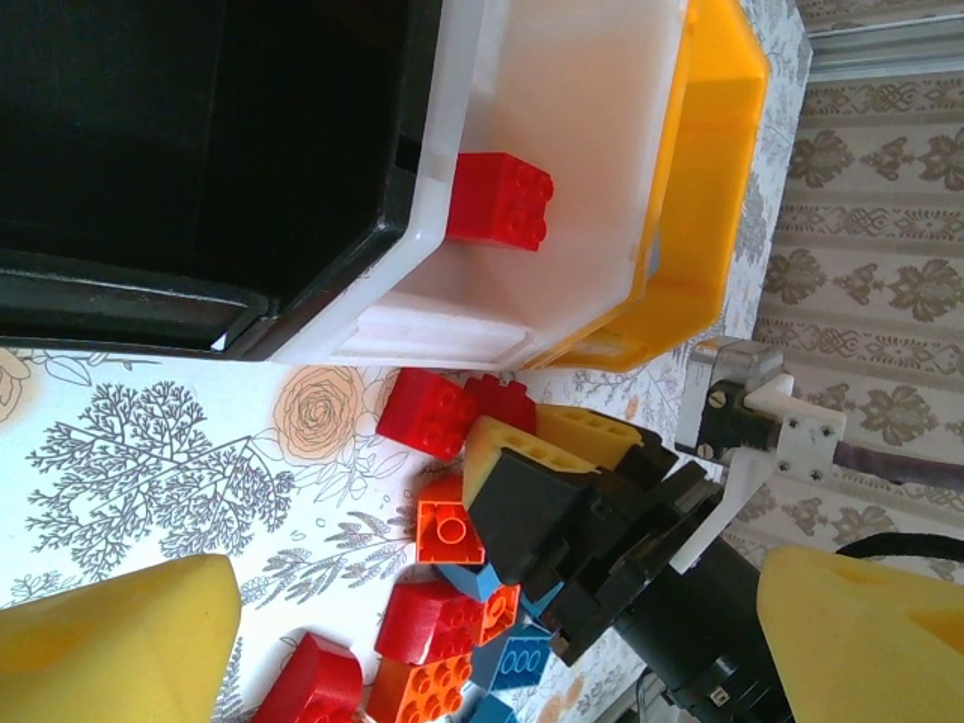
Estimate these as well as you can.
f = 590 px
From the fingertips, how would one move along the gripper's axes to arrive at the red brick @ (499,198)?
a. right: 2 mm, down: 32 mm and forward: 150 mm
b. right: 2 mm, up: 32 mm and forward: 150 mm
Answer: b
